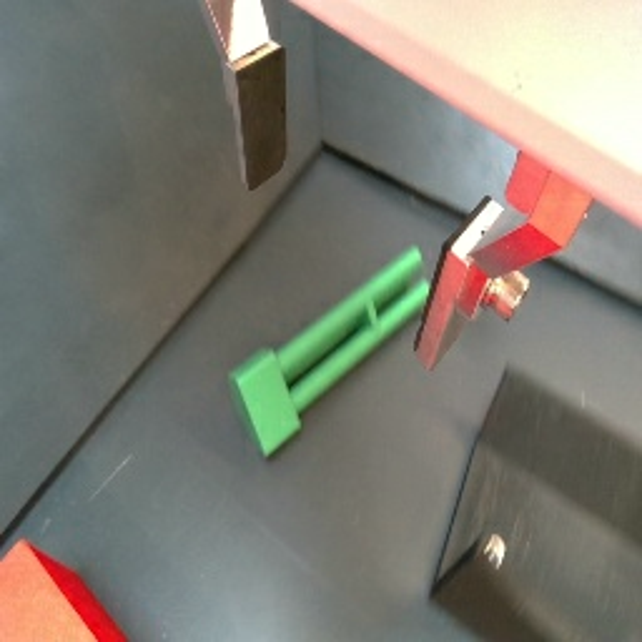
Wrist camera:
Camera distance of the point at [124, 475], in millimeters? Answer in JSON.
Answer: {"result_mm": 237}
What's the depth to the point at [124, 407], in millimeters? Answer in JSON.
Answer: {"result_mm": 258}
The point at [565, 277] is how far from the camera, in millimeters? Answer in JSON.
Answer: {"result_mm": 315}
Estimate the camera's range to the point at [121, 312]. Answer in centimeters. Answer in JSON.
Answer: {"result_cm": 25.8}
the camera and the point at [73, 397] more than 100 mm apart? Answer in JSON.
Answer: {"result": true}
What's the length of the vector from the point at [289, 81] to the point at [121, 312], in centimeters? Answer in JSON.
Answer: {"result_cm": 21.5}
